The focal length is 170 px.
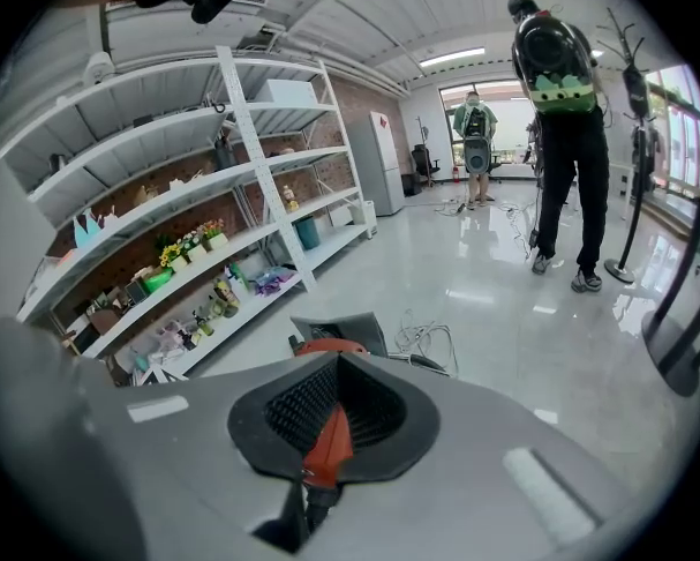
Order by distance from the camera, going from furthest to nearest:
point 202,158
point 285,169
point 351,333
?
point 285,169, point 202,158, point 351,333

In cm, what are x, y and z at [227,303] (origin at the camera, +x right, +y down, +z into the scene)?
(-83.1, 15.9, 104.0)

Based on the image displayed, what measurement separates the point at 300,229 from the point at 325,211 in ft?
2.34

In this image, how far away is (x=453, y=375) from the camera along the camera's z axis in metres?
0.57

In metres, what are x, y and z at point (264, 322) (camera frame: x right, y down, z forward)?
(-0.590, 0.296, 1.124)

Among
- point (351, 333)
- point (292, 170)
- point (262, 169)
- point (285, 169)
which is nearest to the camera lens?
point (351, 333)

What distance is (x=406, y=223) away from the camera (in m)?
2.01

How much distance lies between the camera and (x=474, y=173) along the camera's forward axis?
159.0cm

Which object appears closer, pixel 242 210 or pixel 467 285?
pixel 467 285

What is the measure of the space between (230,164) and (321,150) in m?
0.71

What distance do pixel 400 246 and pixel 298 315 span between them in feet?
3.48

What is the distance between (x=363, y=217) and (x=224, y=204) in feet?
4.33

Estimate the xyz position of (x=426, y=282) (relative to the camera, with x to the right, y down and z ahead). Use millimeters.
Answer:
(478, 13, 1053)

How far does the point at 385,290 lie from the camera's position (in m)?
1.09

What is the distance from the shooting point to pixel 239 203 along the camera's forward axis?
4.120 ft

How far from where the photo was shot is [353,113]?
2.17 metres

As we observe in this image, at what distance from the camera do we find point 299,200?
1782mm

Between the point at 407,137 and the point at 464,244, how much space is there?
14.068 feet

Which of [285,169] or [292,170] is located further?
[292,170]

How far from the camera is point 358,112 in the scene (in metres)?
2.23

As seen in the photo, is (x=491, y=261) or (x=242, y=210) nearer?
(x=491, y=261)

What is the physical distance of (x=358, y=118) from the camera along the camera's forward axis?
7.431ft

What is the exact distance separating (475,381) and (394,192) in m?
2.43
